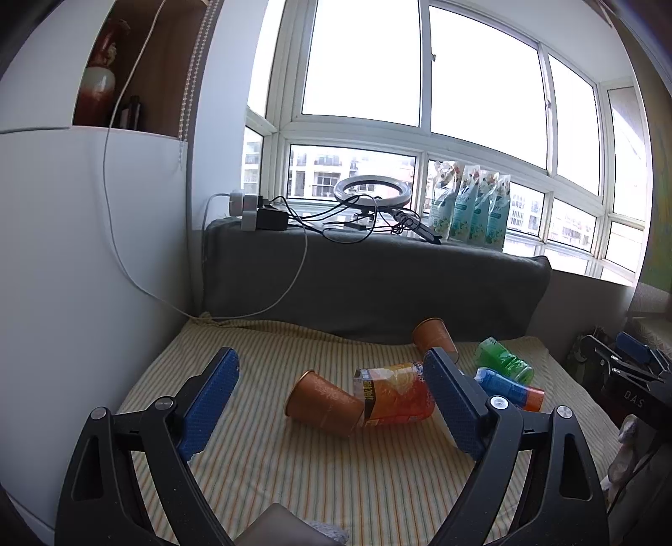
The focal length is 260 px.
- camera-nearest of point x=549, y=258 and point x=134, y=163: Point x=134, y=163
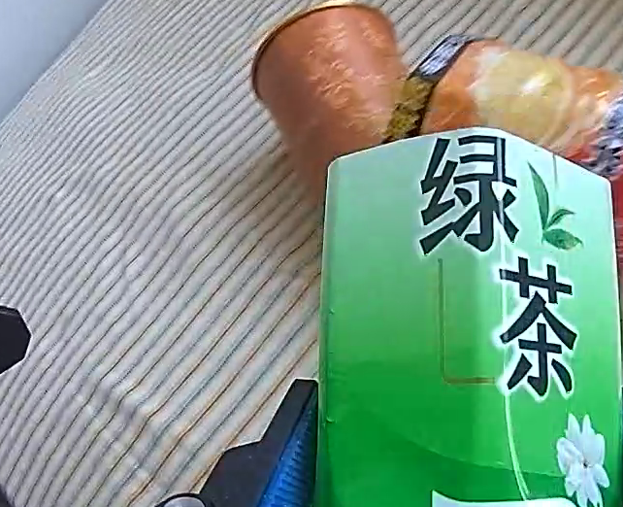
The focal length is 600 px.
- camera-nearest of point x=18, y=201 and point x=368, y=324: Point x=368, y=324
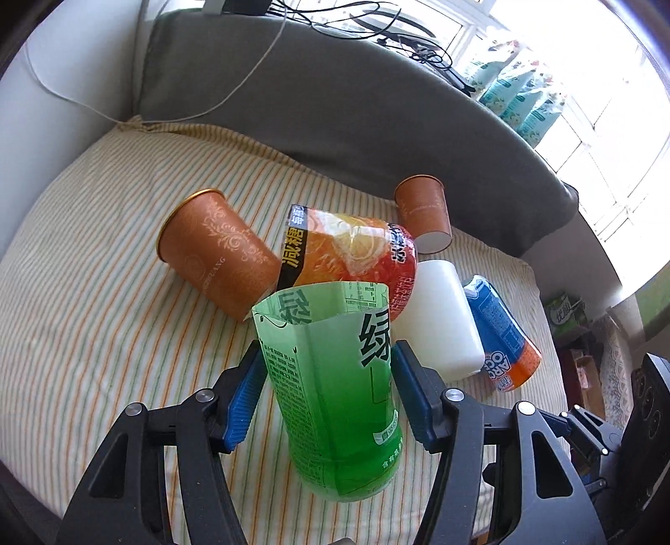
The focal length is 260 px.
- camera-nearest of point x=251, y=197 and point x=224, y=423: Point x=224, y=423
